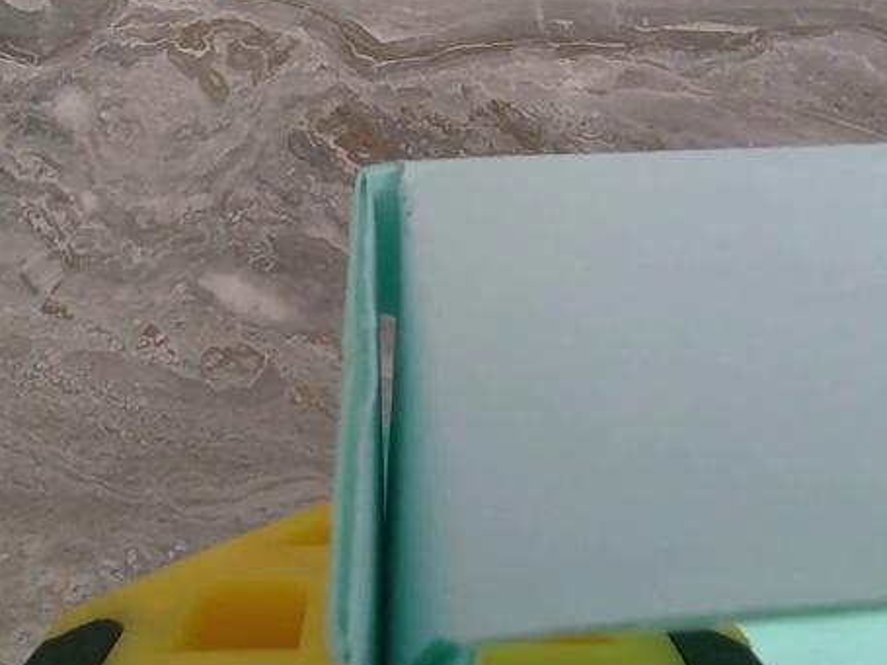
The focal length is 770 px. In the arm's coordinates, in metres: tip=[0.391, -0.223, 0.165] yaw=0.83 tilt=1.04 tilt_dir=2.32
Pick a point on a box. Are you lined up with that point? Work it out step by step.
Box: pixel (685, 394)
Spot straight below the gripper: (392, 544)
Gap right in the picture: about 0.013 m
Gap up in the picture: about -0.002 m
Picture right, in the arm's axes = (cos(yaw), sin(yaw)) = (cos(0.83), sin(0.83)) = (0.675, 0.738)
Picture up, in the arm's axes = (-sin(yaw), cos(yaw)) = (-0.738, 0.675)
Move = gap right * picture right + gap up * picture up = 0.013 * (0.675, 0.738) + (-0.002) * (-0.738, 0.675) = (0.010, 0.008) m
Target = tip + move = (0.391, -0.223) + (0.010, 0.008) = (0.401, -0.215) m
Distance to move = sqrt(0.010^2 + 0.008^2) = 0.013 m
Lined up (within 0.02 m)? 0.013 < 0.02, so yes
